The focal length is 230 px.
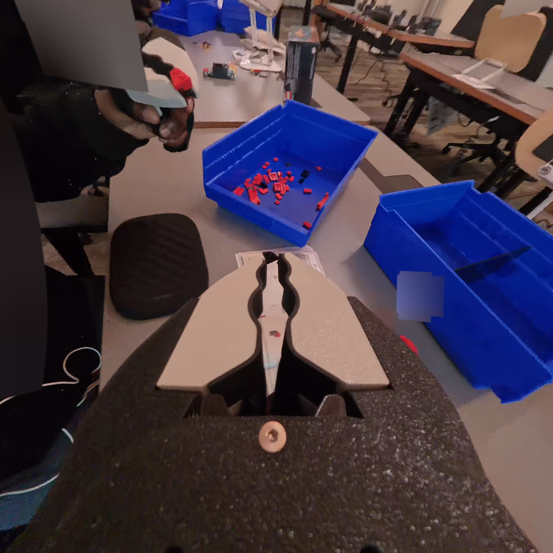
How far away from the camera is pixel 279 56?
1044 mm

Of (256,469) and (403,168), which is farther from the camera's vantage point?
(403,168)

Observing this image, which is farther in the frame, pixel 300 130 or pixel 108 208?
pixel 300 130

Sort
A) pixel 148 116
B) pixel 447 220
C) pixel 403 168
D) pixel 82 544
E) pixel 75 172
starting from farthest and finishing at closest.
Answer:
pixel 403 168 > pixel 447 220 > pixel 75 172 > pixel 148 116 > pixel 82 544

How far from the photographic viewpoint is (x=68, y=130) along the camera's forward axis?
276 millimetres

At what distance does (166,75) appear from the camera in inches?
8.10

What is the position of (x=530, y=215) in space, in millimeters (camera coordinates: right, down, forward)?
(450, -108, 410)

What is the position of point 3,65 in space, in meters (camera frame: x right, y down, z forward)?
(-0.810, -0.625, 0.689)

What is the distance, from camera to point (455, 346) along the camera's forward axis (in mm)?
305

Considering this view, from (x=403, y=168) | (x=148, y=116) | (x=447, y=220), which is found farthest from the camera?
(x=403, y=168)

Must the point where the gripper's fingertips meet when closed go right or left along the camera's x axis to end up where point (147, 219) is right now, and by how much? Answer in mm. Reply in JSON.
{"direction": "left", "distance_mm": 206}

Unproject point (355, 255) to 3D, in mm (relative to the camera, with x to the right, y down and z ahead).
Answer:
(142, -37, 417)

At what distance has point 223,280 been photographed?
105 mm

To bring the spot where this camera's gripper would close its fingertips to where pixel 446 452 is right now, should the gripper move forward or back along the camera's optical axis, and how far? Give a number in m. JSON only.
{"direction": "back", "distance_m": 0.093}

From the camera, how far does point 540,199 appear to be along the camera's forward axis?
1.422m

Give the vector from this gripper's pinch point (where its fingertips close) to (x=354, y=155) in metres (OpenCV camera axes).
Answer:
(0.173, -0.256, 0.365)

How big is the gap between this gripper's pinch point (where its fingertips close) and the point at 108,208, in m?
0.402

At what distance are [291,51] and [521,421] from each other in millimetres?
929

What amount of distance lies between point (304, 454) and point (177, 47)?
1.007 ft

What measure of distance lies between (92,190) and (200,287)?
1513 mm

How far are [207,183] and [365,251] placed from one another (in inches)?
11.99

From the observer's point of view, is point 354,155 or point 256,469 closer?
point 256,469

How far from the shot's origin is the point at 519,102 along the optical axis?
4.177 ft

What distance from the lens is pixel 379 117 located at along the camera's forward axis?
2.747 m

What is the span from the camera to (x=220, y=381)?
6.5 centimetres

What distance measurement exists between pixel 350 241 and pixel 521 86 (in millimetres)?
2135

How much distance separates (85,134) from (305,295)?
1.150ft
